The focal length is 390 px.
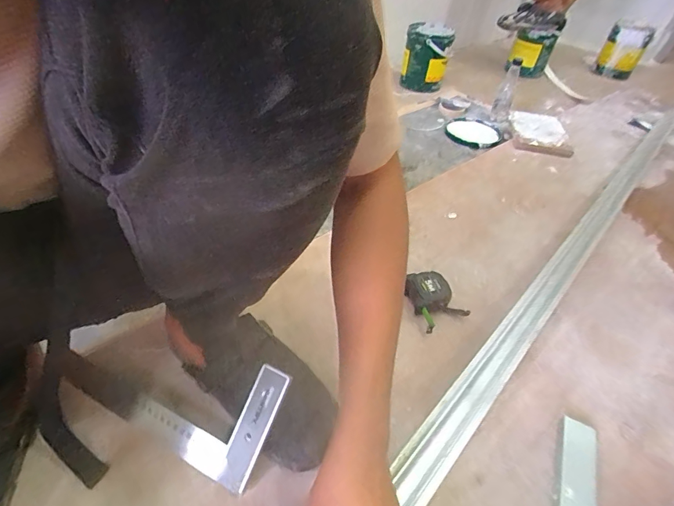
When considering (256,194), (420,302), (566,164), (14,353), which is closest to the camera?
(256,194)

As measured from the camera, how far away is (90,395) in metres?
0.487

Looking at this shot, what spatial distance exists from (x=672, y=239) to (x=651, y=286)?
8.11 inches

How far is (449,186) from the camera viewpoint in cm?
94.4

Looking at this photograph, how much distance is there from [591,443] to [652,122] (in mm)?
1246

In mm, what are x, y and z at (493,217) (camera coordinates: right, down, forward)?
(331, -78, 843)

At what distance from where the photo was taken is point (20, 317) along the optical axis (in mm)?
344

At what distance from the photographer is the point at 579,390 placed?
1.879ft

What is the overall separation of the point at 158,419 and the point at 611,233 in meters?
0.937

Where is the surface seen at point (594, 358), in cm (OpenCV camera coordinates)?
(39.0, 15.9, 61.3)

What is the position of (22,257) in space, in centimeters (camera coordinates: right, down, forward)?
(-26.9, 0.4, 32.8)

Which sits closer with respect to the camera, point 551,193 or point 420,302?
point 420,302

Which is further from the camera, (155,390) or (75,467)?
(155,390)

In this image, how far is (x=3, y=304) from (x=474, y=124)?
1299mm

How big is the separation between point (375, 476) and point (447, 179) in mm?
769

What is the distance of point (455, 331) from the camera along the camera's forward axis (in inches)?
24.93

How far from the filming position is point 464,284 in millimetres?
707

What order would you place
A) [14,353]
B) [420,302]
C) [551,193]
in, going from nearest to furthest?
[14,353]
[420,302]
[551,193]

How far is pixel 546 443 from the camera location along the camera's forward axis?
518mm

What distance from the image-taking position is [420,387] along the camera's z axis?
56.3 centimetres

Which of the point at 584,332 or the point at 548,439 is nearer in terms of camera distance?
the point at 548,439

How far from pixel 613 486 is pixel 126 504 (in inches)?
22.13

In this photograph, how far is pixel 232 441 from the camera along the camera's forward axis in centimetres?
44.7
